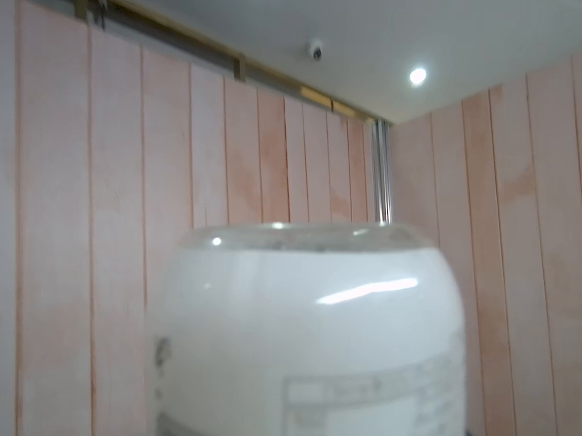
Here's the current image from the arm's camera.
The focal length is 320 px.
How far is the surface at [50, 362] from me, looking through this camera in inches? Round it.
16 inches
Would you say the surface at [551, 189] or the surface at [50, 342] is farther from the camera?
the surface at [551, 189]
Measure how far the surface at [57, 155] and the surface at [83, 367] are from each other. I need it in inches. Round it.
10 inches
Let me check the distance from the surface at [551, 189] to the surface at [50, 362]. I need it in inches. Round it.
32 inches
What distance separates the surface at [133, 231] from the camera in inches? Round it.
19 inches
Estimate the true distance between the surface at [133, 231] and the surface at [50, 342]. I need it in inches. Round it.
6 inches
